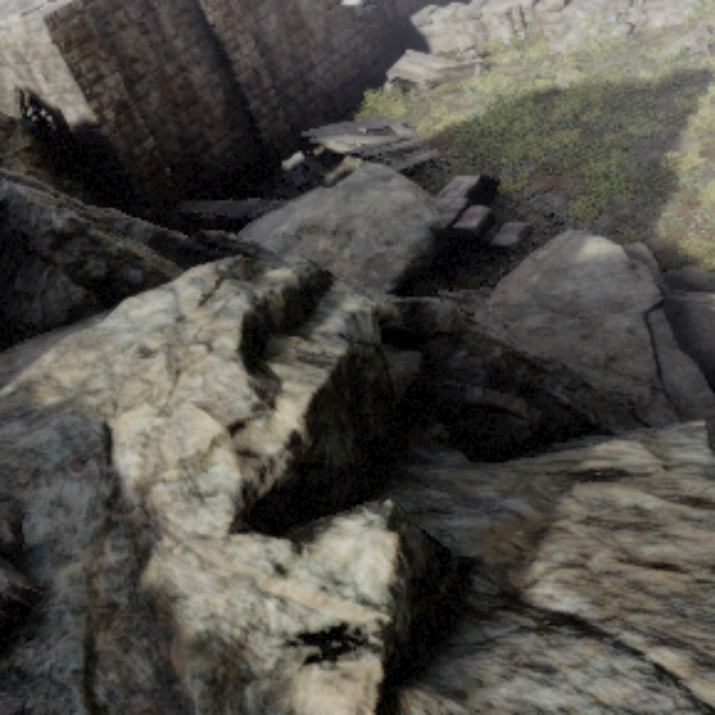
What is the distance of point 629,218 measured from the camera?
15911 mm

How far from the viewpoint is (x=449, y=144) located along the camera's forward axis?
2279 centimetres

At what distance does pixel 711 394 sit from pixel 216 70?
1978 centimetres

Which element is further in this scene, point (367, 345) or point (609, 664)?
point (367, 345)

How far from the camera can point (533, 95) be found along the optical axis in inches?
905

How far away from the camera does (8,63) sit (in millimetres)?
22068

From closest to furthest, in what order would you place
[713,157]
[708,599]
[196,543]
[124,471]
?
[708,599] < [196,543] < [124,471] < [713,157]

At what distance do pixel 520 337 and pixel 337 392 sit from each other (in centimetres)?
669

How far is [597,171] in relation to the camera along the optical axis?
709 inches

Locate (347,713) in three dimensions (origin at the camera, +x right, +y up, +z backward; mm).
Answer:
(-15, -1306, -3179)

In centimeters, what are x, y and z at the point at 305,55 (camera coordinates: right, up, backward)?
(-178, 1079, -2720)

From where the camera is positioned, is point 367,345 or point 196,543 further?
point 367,345

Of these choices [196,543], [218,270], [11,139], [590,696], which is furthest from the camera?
[11,139]

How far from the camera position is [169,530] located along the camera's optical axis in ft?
14.4

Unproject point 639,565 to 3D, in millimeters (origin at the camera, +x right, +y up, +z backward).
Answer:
(1391, -988, -3890)

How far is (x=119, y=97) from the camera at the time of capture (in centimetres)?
2155

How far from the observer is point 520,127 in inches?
840

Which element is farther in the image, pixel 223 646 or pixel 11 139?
pixel 11 139

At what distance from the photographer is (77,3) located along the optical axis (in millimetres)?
20112

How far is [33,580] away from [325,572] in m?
1.63

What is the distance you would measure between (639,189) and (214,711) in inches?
615

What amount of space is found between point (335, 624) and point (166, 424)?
1.95 metres

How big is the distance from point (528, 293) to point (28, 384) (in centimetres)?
844
